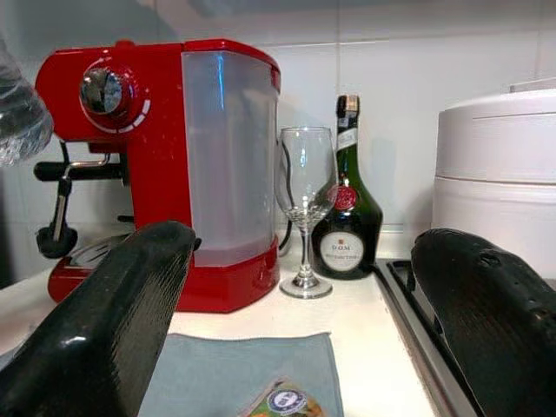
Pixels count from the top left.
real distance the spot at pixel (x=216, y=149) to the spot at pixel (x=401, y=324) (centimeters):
25
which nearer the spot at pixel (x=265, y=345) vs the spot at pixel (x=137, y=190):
spot at pixel (x=265, y=345)
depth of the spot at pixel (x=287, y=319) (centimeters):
36
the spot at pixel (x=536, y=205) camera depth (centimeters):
28
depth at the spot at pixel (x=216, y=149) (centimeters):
36
